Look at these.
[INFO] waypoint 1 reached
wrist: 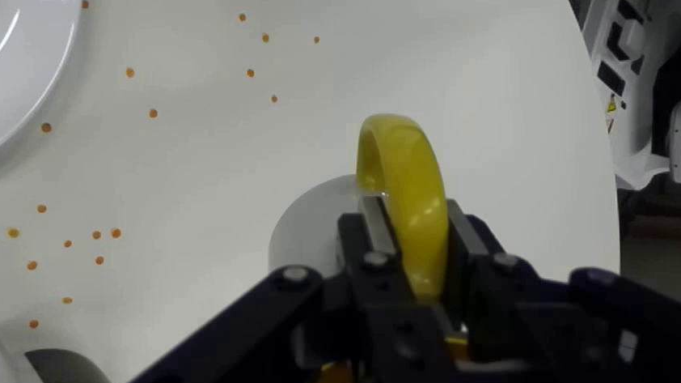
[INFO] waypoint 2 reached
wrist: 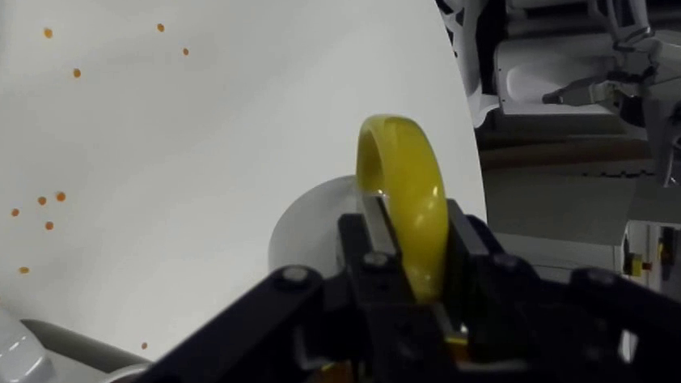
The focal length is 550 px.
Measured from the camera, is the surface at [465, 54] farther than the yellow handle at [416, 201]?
yes
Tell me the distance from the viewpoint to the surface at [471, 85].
1979 mm
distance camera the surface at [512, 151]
2738 mm
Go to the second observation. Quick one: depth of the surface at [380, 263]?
123 mm
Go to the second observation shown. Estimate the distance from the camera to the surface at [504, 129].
2794 mm
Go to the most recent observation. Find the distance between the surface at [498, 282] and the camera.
124 mm
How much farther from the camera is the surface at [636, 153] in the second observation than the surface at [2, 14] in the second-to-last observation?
2280 mm
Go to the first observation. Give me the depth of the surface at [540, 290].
124 mm
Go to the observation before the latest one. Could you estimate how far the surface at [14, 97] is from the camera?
240 mm
